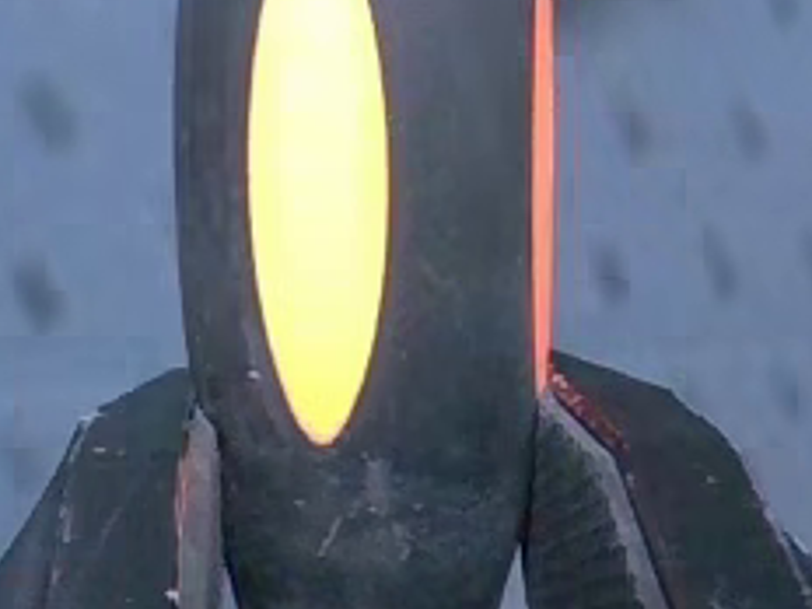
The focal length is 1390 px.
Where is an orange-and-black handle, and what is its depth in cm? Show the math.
Pixel: (365, 124)
Endpoints: (190, 343), (544, 343)
Span in the image = 544 - 190 = 354 px
Actual span ≈ 2.3 cm
Depth = focal length · actual span / span in the image = 1390 · 2.3 / 354 = 9.0 cm
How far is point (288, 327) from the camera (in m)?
0.087
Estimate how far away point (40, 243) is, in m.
0.190
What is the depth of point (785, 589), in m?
0.071
